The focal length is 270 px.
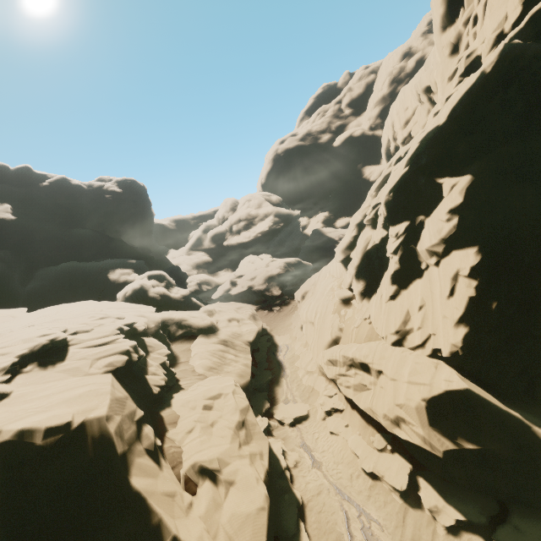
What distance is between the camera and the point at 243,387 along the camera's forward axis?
2169 cm

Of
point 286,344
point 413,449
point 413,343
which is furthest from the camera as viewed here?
point 286,344

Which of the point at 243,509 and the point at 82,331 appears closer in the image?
the point at 243,509

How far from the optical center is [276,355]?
29.1 m

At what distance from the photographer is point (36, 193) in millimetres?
50500

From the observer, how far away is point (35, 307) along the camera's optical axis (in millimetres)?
34250

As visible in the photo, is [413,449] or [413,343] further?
[413,343]

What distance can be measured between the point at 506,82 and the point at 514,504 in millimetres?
18281

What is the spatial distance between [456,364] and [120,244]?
2196 inches

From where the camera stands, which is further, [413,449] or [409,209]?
[409,209]

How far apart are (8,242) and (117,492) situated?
46.5 m

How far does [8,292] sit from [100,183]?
33133mm

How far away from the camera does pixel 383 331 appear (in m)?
17.4

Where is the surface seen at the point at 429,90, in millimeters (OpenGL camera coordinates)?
(15435, 17401, -26203)

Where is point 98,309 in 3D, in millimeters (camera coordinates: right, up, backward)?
(-13345, -3049, -20984)

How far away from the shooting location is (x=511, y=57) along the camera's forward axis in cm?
1211

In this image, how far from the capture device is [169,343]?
24.2 meters

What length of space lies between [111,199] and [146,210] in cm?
712

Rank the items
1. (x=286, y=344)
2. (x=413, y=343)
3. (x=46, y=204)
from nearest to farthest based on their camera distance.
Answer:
1. (x=413, y=343)
2. (x=286, y=344)
3. (x=46, y=204)

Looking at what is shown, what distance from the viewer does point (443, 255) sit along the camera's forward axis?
13969 mm

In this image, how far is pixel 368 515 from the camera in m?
12.8

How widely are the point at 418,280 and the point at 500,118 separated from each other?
342 inches

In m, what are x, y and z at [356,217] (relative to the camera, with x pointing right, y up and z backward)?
(7.52, 4.63, -23.72)
